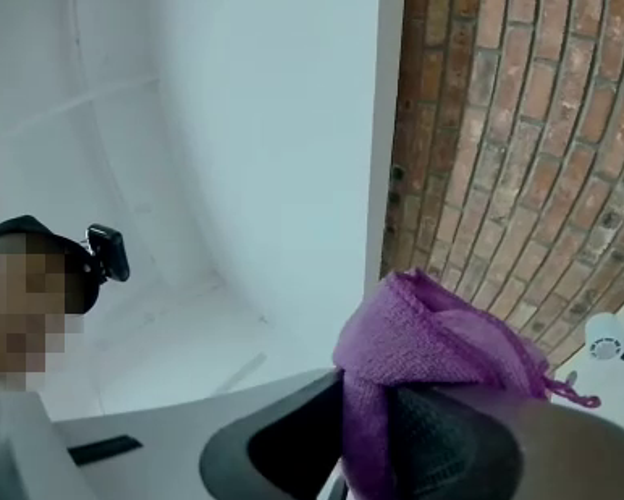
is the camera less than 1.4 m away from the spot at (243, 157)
Yes
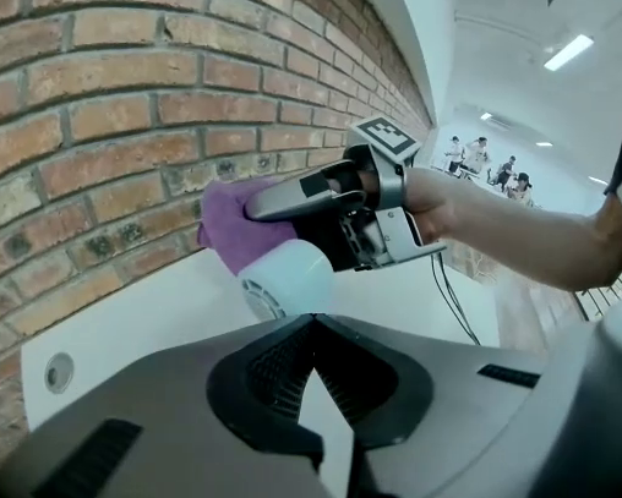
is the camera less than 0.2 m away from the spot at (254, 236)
Yes
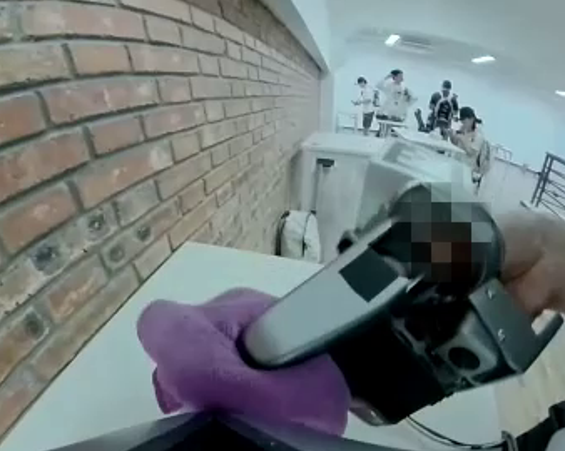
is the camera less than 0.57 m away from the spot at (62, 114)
Yes
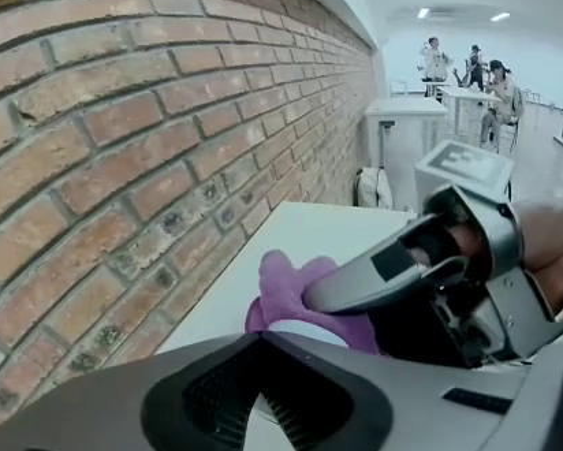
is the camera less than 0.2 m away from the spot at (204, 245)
No
